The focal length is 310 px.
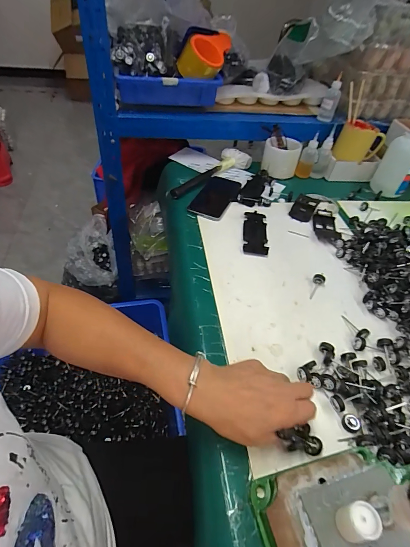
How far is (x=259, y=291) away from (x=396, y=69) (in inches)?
26.81

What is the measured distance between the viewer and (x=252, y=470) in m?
0.335

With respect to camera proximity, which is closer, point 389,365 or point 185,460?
point 389,365

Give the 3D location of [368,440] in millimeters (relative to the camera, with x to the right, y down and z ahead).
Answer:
(186, 190, 358)

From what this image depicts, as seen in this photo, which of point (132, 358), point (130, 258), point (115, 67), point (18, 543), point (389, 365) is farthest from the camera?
point (130, 258)

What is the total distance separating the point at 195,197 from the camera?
680 millimetres

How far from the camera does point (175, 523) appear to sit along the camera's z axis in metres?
0.491

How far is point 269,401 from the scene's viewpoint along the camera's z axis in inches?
12.62

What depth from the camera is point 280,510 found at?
0.938 feet

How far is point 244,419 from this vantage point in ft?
1.002

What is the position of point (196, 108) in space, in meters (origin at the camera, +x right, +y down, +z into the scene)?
(-0.021, -0.406, 0.766)

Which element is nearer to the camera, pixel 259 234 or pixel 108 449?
pixel 108 449

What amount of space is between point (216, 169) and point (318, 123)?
300 millimetres

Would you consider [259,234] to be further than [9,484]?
Yes

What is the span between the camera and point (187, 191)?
70.6 centimetres

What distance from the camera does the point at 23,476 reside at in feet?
0.765

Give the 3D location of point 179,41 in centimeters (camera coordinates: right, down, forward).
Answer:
(-6.6, -59.6, 80.1)

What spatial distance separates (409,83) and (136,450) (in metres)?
1.030

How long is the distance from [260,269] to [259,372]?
0.247 meters

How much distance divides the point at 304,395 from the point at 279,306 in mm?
172

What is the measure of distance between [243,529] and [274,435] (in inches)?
3.48

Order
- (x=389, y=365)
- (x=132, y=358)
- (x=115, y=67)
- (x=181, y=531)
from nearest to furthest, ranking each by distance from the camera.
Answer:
(x=132, y=358), (x=389, y=365), (x=181, y=531), (x=115, y=67)

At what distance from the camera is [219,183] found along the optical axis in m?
0.737
